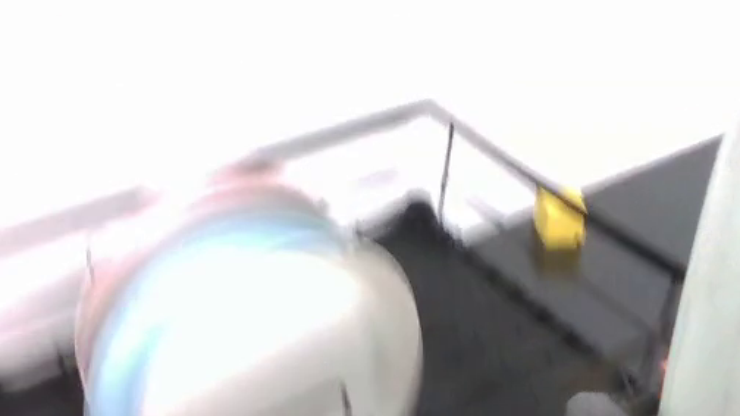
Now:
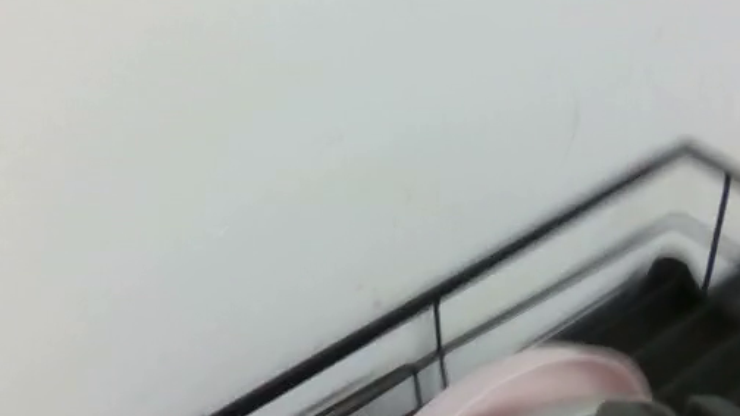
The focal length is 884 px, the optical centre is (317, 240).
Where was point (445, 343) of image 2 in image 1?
hidden
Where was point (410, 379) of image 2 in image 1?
hidden
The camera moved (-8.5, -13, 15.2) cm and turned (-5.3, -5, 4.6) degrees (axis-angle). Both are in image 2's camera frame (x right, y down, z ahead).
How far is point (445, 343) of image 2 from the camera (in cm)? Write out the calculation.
Match in image 1: hidden, so can't triangulate
Depth by eye ≈ 58.0 cm
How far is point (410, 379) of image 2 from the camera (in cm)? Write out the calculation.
Match in image 1: hidden, so can't triangulate
Depth by eye ≈ 58.1 cm
